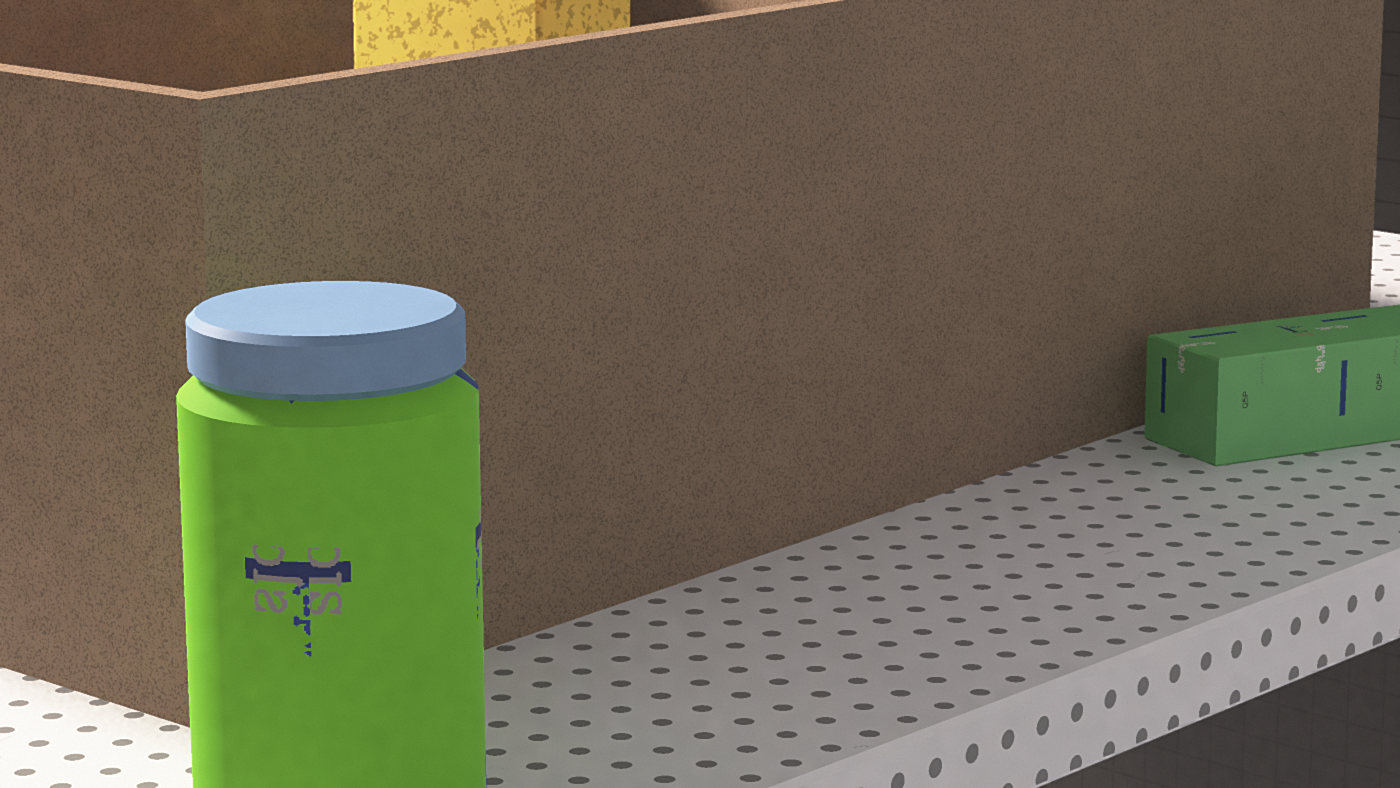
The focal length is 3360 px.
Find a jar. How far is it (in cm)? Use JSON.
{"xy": [332, 539], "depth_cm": 76.1}
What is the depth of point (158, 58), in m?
1.342
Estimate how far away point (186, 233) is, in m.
0.859
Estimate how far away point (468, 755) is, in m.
0.795
